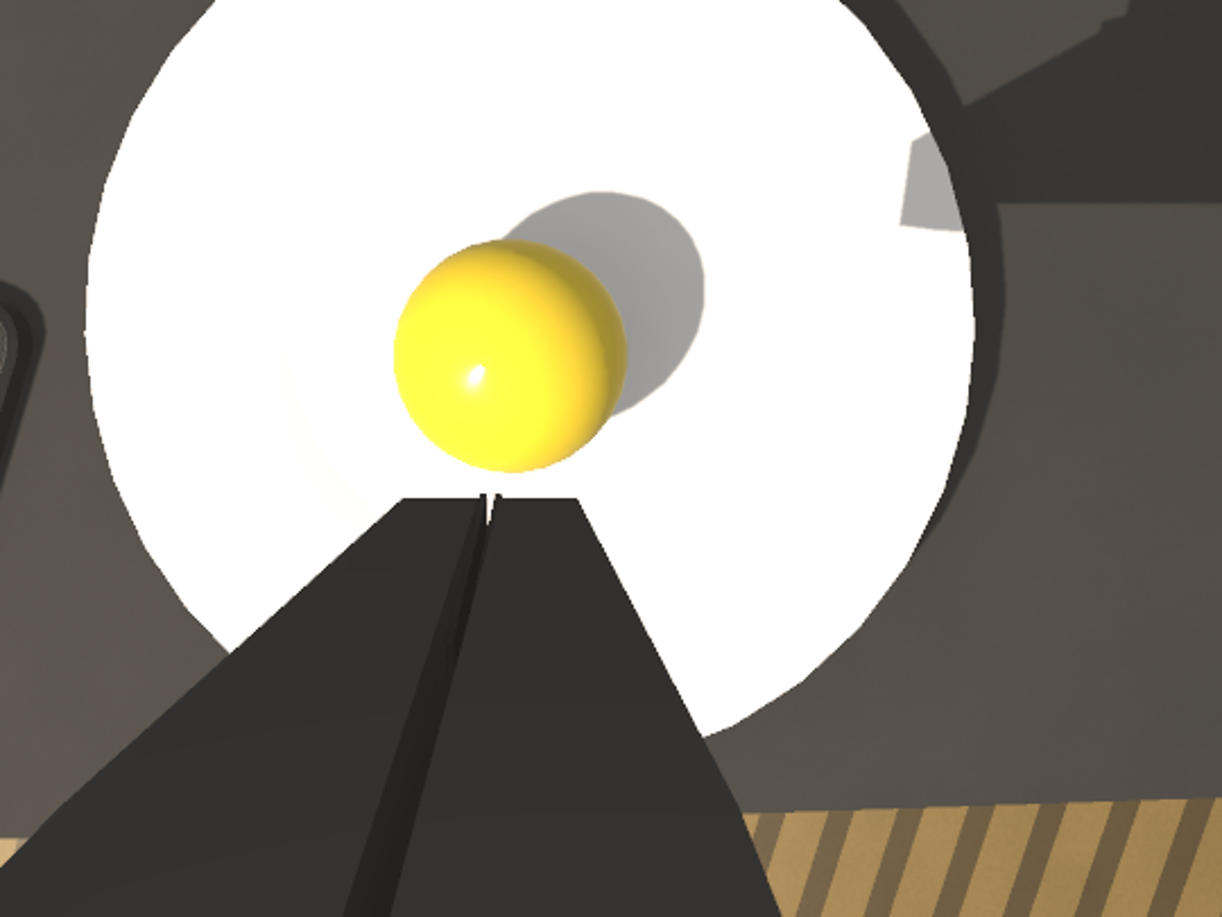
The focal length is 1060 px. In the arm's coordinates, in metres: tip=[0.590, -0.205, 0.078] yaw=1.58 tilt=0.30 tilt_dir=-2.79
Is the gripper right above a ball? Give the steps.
Ball: at (510, 356)
Going straight down, the gripper lands at: (612, 423)
Offset right in the image ≈ -0.013 m
Offset up in the image ≈ 0.016 m
Image right, in the arm's axes = (cos(yaw), sin(yaw)) = (cos(1.58), sin(1.58)) = (-0.009, 1.000)
Image up, in the arm's axes = (-sin(yaw), cos(yaw)) = (-1.000, -0.009)
Move = offset right · image right + offset up · image up = -0.013 · (-0.009, 1.000) + 0.016 · (-1.000, -0.009) = (-0.016, -0.013) m
Goal = tip + move = (0.590, -0.205) + (-0.016, -0.013) = (0.574, -0.218) m
Distance to move = √((-0.016)² + (-0.013)²) = 0.021 m
Lined up (within 0.02 m)? 0.021 ≥ 0.02, so no
